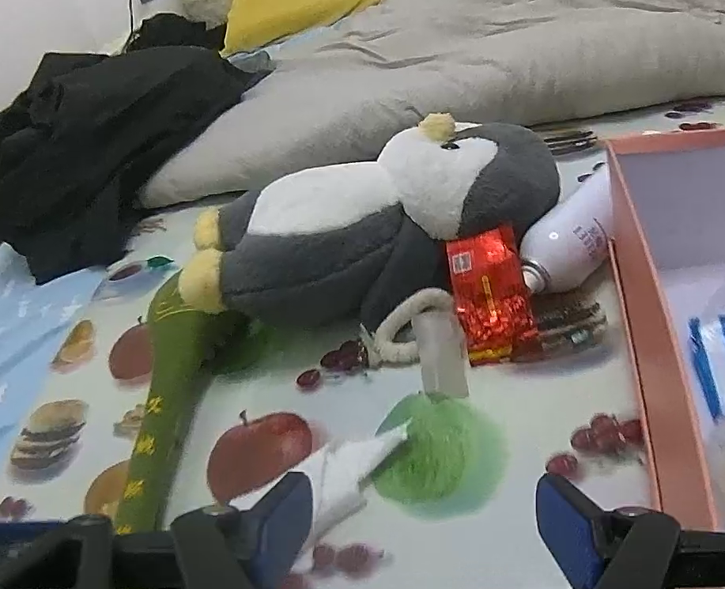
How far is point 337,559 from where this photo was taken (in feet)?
1.050

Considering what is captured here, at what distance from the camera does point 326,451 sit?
370mm

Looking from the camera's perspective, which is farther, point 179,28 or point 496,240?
point 179,28

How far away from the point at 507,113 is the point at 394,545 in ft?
1.701

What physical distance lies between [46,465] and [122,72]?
0.660 metres

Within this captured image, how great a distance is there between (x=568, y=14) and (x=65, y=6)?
1.960m

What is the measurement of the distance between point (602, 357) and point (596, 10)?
63.3 centimetres

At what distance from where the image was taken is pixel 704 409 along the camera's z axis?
12.38 inches

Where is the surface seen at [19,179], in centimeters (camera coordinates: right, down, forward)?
(-50.0, -17.5, 73.8)

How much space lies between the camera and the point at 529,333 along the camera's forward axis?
0.405 meters

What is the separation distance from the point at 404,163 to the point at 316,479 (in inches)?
10.11

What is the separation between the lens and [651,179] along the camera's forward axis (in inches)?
15.13

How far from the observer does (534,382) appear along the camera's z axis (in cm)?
38.5

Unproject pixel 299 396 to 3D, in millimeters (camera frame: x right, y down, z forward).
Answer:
(-49, 77, 444)

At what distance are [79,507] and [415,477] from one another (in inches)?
10.93

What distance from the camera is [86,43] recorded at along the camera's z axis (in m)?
2.012

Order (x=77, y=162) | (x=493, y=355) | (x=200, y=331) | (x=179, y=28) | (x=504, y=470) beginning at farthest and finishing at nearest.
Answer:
(x=179, y=28) > (x=77, y=162) > (x=200, y=331) > (x=493, y=355) > (x=504, y=470)

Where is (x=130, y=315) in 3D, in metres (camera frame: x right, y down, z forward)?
(-0.257, 0.020, 0.617)

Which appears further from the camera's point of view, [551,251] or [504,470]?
[551,251]

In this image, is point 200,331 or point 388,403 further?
point 200,331

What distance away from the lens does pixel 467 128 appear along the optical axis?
492 mm

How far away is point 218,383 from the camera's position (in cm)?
48.5

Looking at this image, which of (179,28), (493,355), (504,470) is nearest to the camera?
(504,470)
